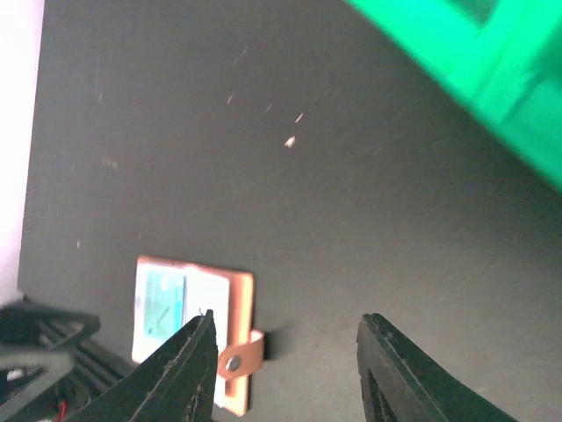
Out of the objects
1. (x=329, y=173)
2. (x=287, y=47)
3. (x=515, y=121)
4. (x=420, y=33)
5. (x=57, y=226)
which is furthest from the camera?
(x=57, y=226)

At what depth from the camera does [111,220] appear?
1.343ft

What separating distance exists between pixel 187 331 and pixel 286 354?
17.7 cm

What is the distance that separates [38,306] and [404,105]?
352mm

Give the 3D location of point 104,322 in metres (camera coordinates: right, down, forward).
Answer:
(-0.208, 0.132, 0.408)

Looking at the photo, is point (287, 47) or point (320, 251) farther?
point (287, 47)

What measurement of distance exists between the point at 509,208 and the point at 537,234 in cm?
1.6

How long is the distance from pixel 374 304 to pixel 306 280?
1.95 inches

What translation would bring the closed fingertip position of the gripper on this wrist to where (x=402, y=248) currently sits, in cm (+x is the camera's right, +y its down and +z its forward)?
(6.8, -1.3, 9.8)

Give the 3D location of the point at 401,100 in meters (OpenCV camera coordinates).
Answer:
(0.072, -0.065, 0.199)

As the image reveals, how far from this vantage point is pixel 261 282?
0.844 ft

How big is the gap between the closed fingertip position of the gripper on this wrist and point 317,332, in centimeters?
13.8

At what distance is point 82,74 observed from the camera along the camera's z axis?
495mm

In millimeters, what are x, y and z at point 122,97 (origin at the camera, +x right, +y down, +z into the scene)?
(-188, -139, 413)

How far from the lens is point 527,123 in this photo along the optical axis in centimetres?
12.8

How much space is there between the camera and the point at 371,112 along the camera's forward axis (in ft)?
0.69

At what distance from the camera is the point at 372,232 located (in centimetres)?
20.5

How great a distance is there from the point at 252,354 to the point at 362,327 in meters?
0.17

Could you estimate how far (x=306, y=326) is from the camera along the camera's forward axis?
0.23 metres

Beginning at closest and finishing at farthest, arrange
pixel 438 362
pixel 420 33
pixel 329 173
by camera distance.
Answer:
pixel 420 33
pixel 438 362
pixel 329 173

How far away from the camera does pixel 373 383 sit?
8.1 cm

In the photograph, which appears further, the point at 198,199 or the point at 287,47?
the point at 198,199

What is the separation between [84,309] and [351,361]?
1.246ft

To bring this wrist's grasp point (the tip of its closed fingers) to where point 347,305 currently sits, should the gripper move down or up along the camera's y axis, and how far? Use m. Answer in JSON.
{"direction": "down", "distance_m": 0.024}

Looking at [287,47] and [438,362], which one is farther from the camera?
[287,47]

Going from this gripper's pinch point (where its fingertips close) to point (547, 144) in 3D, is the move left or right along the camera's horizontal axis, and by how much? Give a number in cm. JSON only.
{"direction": "right", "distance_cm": 9.7}

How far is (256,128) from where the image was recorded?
27.1 cm
